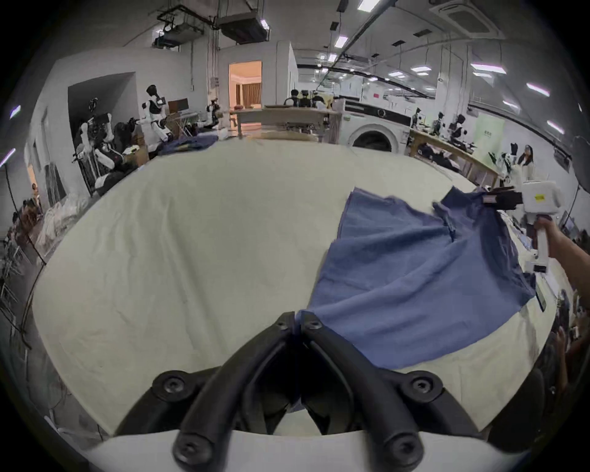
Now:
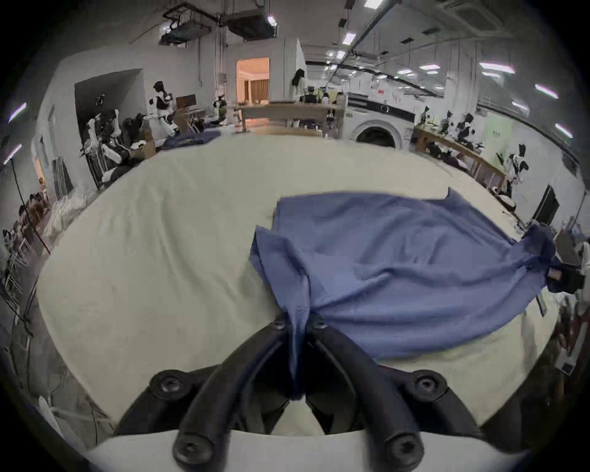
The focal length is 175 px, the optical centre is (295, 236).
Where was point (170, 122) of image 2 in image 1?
[162, 126]
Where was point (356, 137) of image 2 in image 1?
[353, 141]
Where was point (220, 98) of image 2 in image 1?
[213, 102]
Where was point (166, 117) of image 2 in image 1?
[159, 121]
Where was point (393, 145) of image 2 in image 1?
[389, 148]
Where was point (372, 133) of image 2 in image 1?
[369, 137]
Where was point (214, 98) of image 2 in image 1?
[207, 102]
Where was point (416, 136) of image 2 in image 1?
[411, 139]
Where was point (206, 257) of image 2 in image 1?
[223, 272]
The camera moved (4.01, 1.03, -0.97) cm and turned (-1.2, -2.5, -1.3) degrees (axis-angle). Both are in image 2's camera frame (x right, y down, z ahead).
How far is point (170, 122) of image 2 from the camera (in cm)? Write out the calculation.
In image 1: (162, 126)
Lens distortion: too large to triangulate
Depth ≈ 230.3 cm
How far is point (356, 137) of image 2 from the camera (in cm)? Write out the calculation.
In image 1: (353, 141)
Lens distortion: too large to triangulate
Depth ≈ 117.8 cm
